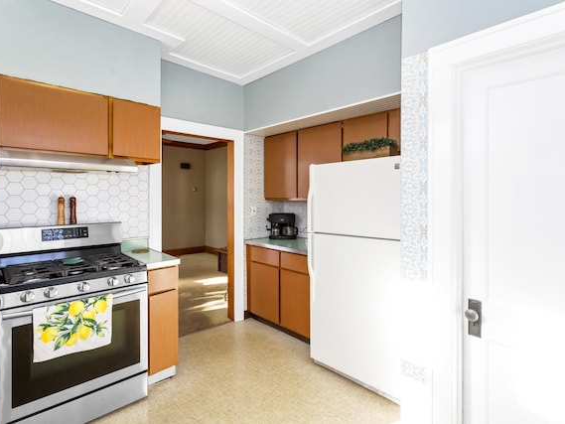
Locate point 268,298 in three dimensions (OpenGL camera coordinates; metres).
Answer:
(-0.16, -0.97, -3.53)

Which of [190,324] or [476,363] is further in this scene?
[190,324]

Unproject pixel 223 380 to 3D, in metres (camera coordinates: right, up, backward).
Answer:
(-0.47, -1.34, -2.49)

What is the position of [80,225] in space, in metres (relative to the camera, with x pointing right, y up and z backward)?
(-1.55, -0.11, -2.38)

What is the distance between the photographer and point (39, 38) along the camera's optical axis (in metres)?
2.11

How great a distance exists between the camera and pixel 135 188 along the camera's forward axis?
2758 millimetres

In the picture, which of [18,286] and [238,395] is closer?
[18,286]

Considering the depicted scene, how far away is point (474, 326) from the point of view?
1535mm

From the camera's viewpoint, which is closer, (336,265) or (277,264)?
(336,265)

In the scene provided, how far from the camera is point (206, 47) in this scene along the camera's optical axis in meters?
2.85

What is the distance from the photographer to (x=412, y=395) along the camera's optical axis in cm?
172

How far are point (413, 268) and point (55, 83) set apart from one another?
264 cm

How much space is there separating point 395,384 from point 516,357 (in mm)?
951

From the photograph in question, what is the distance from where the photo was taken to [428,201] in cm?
163

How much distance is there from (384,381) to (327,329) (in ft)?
1.83

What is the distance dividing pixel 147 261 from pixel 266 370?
1339mm

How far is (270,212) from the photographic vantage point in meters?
4.04

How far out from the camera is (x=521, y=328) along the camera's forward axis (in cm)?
142

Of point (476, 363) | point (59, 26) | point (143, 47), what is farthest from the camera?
point (143, 47)

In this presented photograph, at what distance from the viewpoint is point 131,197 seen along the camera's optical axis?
273 cm

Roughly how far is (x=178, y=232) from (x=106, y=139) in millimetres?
5670

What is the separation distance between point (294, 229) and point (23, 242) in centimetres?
259

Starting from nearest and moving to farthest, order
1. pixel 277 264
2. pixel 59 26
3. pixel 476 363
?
pixel 476 363, pixel 59 26, pixel 277 264
